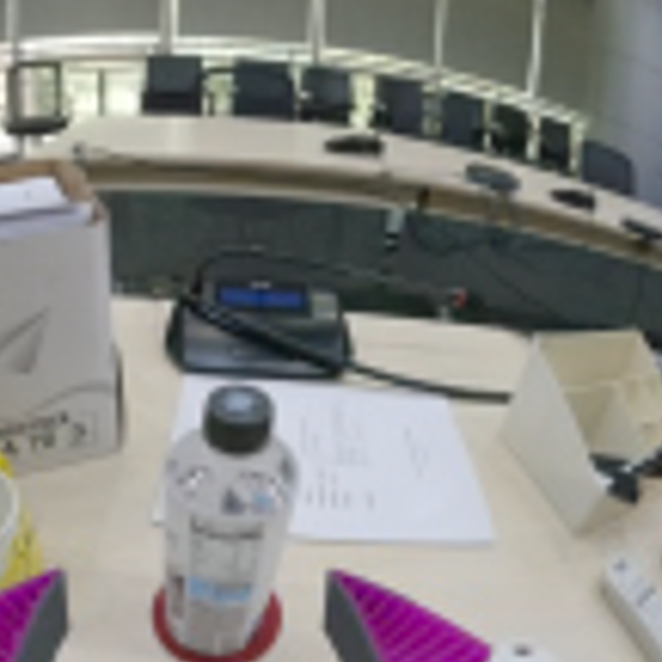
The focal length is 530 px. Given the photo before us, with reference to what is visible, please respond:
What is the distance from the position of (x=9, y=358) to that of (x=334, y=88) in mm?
4849

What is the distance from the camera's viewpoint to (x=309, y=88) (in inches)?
179.42

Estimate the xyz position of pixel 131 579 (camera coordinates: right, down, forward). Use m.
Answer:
(-0.137, 0.179, 0.337)

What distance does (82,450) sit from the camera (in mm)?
416

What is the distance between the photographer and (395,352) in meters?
0.687

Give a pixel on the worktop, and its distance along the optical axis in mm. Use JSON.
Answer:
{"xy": [419, 566], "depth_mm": 401}

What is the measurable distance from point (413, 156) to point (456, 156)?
37.2 cm

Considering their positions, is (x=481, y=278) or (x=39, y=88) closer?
(x=481, y=278)

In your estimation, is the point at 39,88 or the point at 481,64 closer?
the point at 39,88

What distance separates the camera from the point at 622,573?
15.80 inches

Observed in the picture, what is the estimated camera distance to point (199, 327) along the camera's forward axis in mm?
602

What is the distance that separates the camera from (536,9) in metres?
5.105

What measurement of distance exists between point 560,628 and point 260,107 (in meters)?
4.549

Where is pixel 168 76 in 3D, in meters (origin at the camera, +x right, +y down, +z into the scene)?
(-1.219, -2.140, 3.940)

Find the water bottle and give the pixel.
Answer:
[229, 517]

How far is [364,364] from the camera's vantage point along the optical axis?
0.604m

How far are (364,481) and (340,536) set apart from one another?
7.1cm

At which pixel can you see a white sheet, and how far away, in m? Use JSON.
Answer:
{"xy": [370, 456], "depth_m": 0.503}

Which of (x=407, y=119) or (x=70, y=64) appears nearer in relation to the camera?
(x=70, y=64)

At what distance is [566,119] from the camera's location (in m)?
5.905
